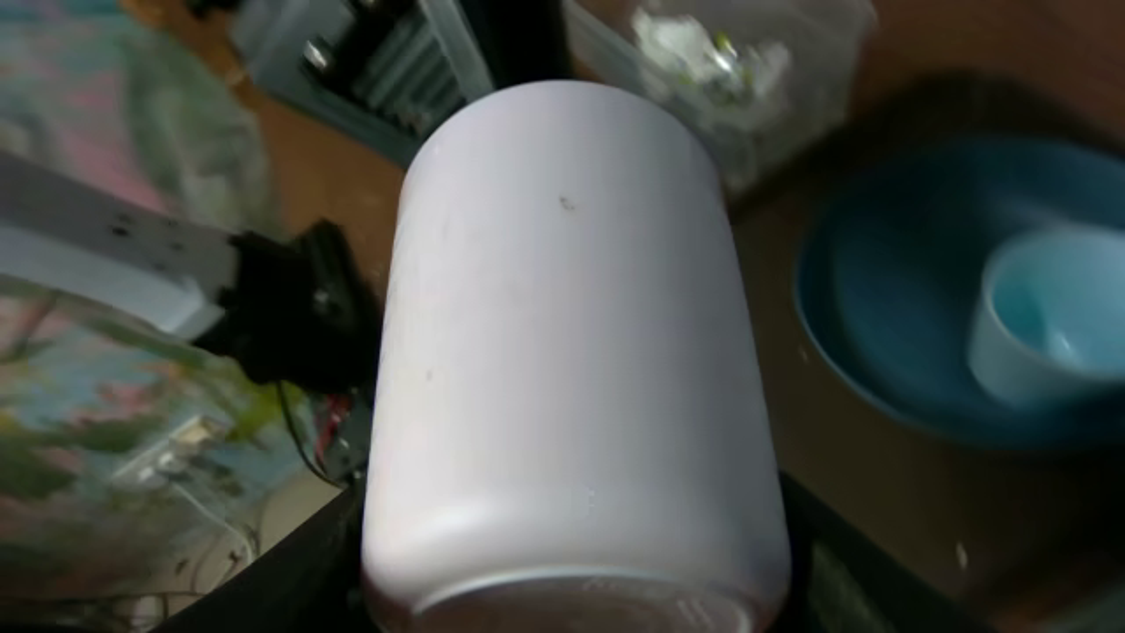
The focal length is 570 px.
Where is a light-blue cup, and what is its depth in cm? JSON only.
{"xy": [1048, 326], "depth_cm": 31.5}
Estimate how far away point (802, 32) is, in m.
0.451
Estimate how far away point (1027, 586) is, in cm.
29.1
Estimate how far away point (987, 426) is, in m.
0.326
